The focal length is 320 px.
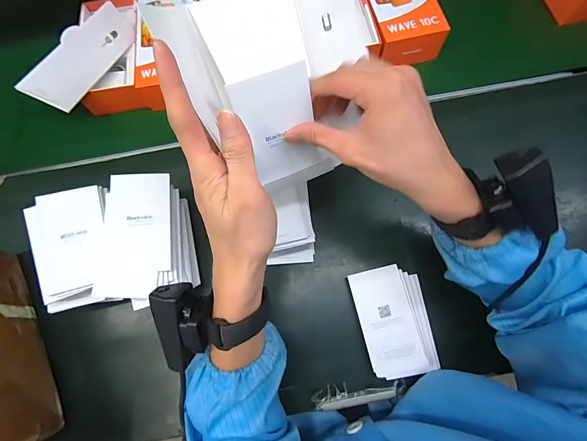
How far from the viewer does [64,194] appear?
1.252 ft

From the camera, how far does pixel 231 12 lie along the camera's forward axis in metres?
0.253

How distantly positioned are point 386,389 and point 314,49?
0.393 metres

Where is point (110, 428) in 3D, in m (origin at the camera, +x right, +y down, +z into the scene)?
(-0.228, 0.259, 0.396)

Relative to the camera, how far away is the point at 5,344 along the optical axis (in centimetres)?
35.2

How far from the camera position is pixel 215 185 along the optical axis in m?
0.222

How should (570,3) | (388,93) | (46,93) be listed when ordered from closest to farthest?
(388,93), (46,93), (570,3)

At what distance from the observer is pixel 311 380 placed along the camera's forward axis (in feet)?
1.323

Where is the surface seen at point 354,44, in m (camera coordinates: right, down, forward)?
(0.057, -0.165, 0.297)

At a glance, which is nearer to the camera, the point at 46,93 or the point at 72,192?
the point at 72,192

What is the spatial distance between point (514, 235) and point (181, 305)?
289mm

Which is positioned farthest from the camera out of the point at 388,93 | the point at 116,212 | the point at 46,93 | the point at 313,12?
the point at 46,93

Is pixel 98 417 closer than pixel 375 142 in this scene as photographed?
No

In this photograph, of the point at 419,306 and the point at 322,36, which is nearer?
the point at 322,36

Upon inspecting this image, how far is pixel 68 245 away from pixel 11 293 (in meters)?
0.120

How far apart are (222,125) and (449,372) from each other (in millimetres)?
342

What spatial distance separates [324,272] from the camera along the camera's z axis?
43.4 cm

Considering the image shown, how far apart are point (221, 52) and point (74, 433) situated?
47.5 cm

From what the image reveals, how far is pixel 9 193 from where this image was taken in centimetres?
47.8

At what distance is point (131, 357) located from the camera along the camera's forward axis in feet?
1.355

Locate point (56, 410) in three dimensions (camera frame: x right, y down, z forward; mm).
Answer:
(-284, 227, 379)

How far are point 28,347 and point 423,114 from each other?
0.494m

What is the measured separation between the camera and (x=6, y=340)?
13.98 inches
